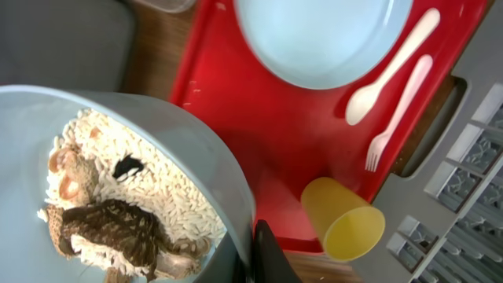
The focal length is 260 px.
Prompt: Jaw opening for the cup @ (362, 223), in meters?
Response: Maybe 0.067 meters.

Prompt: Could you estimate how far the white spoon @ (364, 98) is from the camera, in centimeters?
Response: It's 29.6 centimeters away.

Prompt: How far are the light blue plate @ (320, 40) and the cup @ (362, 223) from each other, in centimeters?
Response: It's about 20.8 centimeters.

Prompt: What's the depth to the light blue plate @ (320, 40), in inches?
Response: Somewhere near 10.5 inches.

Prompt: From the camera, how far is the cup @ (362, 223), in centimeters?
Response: 29.0 centimeters from the camera.

